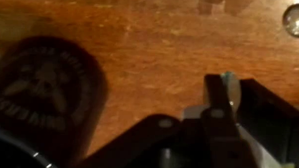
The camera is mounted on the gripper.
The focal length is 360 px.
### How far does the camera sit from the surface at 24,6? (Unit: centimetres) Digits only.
24.2

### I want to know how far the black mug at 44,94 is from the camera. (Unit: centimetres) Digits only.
20.6

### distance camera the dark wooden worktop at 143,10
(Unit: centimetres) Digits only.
23.1

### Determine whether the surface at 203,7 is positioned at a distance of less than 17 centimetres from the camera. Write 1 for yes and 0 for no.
0

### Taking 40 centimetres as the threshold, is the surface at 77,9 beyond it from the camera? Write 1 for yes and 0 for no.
0

